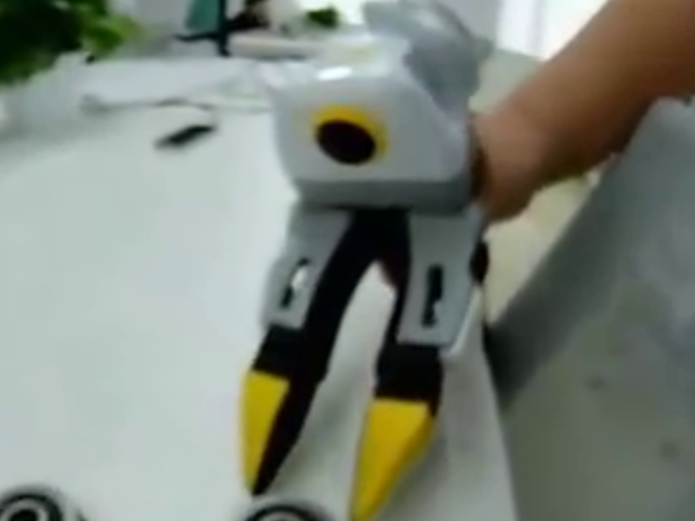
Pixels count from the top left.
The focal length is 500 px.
Pixel (240, 477) sits 0.191 meters from the camera.
Pixel (127, 468) sits 0.184 meters from the camera.
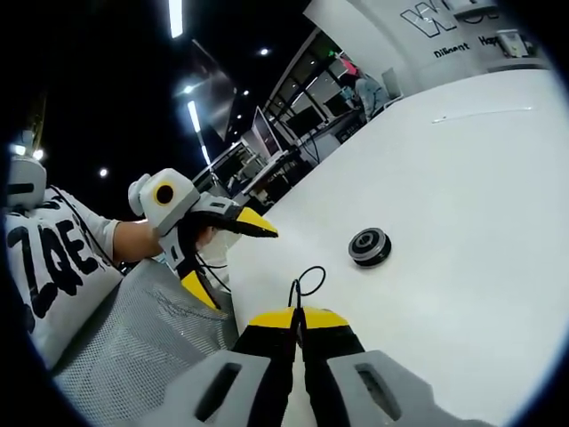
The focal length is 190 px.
Pixel (206, 141) sits 3.774 meters from the camera.
Pixel (358, 199) sits 0.298 meters from the camera.
